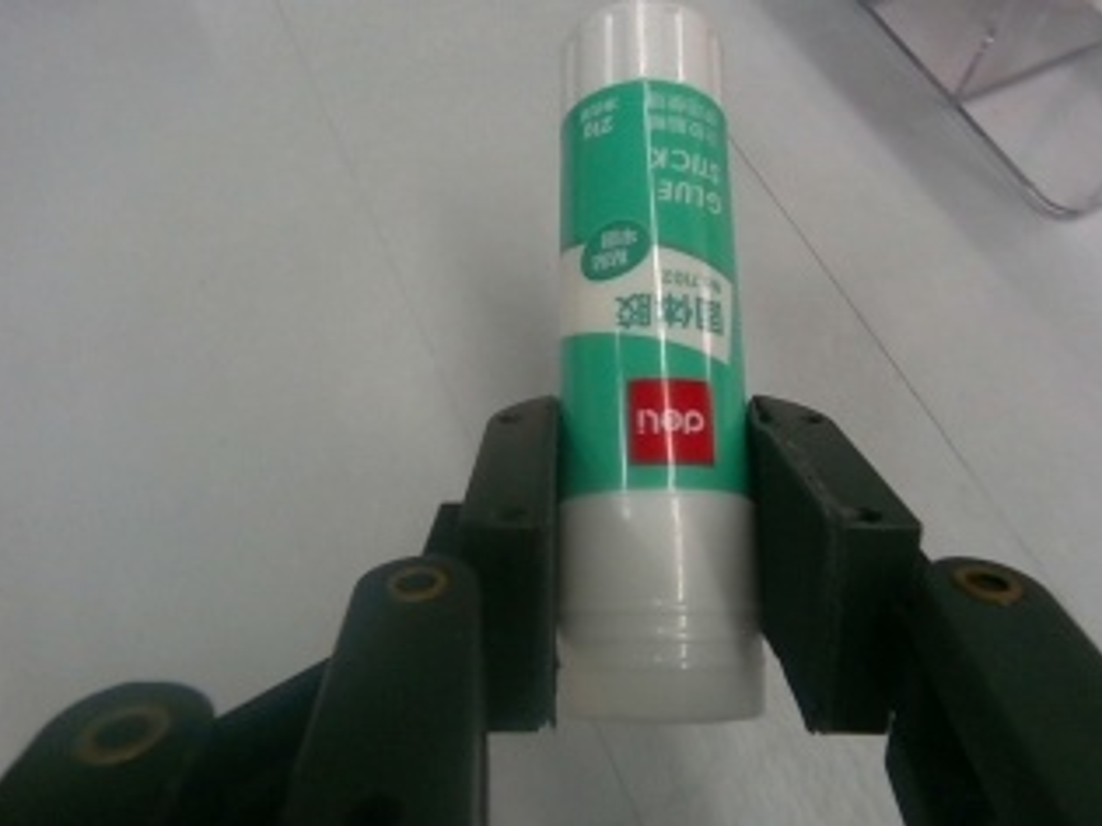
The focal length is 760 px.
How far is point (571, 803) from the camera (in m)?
0.137
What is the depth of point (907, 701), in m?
0.070
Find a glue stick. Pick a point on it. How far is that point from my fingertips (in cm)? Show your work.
Where the fingertips would meet: pixel (646, 463), depth ~ 11.2 cm
Glue stick: pixel (662, 642), depth ~ 7.9 cm
Forward = object depth - fingertip depth = 7.9 - 11.2 = -3.3 cm
Right of the fingertips ~ -0.1 cm
Down from the fingertips ~ 1.7 cm
Total distance = sqrt(forward**2 + right**2 + down**2) = sqrt((-3.3)**2 + (-0.1)**2 + 1.7**2) = 3.7 cm
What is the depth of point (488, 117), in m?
0.199
